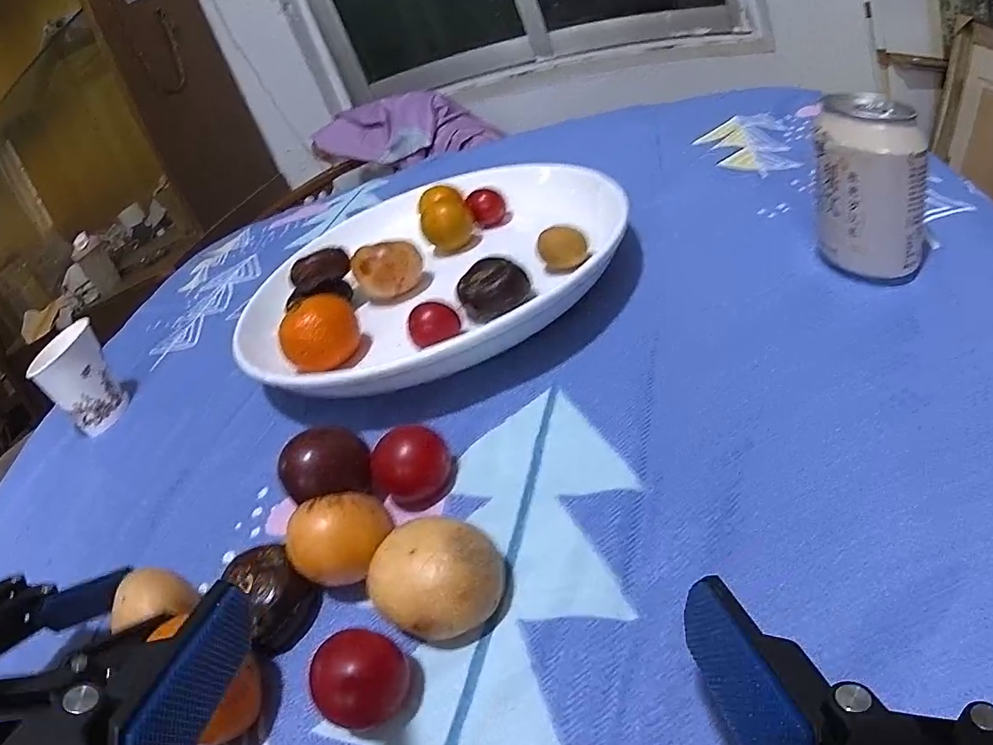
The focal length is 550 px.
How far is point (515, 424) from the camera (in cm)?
23.5
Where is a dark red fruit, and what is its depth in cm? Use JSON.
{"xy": [360, 677], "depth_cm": 14.5}
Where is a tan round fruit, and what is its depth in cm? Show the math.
Position in the image: (434, 576)
Edges: (384, 540), (491, 615)
Size in pixels = √((491 - 384)² + (615 - 540)²) = 131 px
Physical size ≈ 4.1 cm
Depth = focal length · physical size / size in pixels = 550 · 4.1 / 131 = 17.2 cm
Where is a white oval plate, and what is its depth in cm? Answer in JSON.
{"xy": [543, 195], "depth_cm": 36.7}
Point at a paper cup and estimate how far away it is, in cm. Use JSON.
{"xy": [69, 372], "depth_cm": 35.5}
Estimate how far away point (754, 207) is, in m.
0.306
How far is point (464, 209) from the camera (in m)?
0.350
